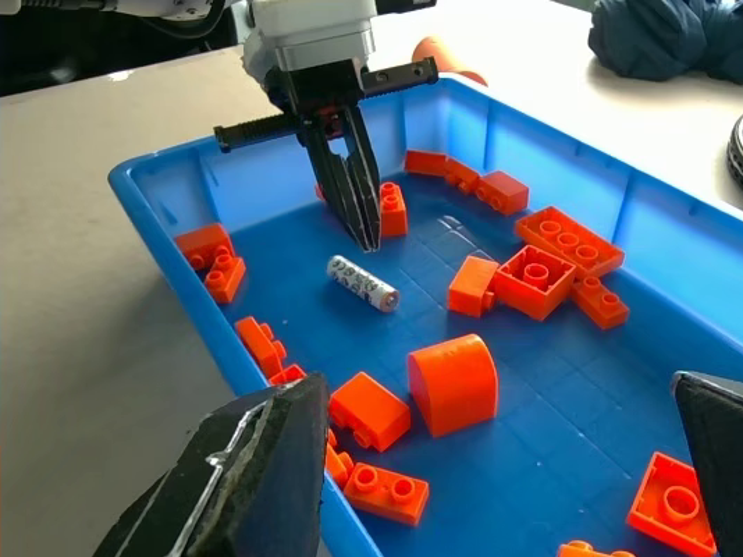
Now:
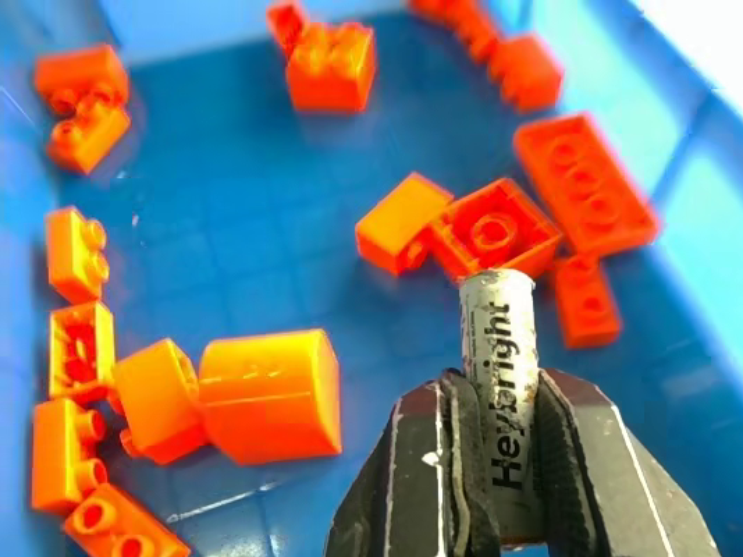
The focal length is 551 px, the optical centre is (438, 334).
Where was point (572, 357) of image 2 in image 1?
[605, 333]
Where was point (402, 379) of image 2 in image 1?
[511, 368]
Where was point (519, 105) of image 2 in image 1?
[506, 210]
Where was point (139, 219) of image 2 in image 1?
[287, 320]
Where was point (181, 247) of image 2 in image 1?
[324, 331]
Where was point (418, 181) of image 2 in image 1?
[476, 257]
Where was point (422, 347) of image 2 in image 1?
[514, 349]
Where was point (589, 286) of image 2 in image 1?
[601, 291]
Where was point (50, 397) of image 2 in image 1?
hidden
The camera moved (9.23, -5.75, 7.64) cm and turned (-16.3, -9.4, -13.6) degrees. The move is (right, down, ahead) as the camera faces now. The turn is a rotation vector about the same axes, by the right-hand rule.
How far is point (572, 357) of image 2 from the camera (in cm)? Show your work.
Same point in image 1: (605, 333)
Lens distortion: small
Without the rotation = (605, 333) rotated by (16.3, 9.4, 13.6) degrees = (732, 223)
Disparity in x = 732 − 572 = 160 px
Pixels from centre = 732 − 438 = 294 px
Depth = (focal length × move right − pixels from centre × move ahead) / disparity = (551 × 9.23 − 294 × 7.64) / 160 = (5085.73 − 2246.16) / 160 = 2839.57 / 160 = 17.7 cm
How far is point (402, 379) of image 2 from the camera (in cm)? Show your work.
Same point in image 1: (511, 368)
Lens distortion: small
Without the rotation = (511, 368) rotated by (16.3, 9.4, 13.6) degrees = (616, 237)
Disparity in x = 616 − 402 = 214 px
Pixels from centre = 616 − 438 = 178 px
Depth = (focal length × move right − pixels from centre × move ahead) / disparity = (551 × 9.23 − 178 × 7.64) / 214 = (5085.73 − 1359.92) / 214 = 3725.81 / 214 = 17.4 cm
